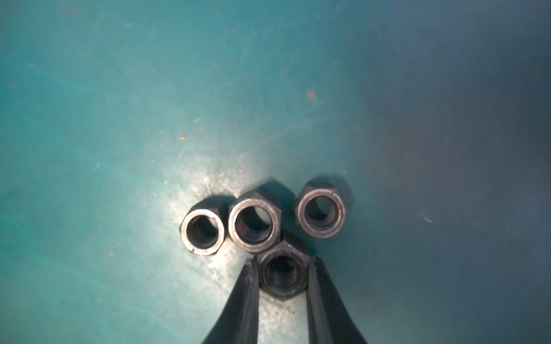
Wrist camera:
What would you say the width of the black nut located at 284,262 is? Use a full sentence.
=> The true width of the black nut located at 284,262 is 2.3 centimetres.
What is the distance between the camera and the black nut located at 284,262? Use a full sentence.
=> Along the camera's viewing axis, the black nut located at 284,262 is 9.4 centimetres out.
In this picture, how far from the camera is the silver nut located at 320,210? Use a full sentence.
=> The distance from the camera to the silver nut located at 320,210 is 9.3 centimetres.
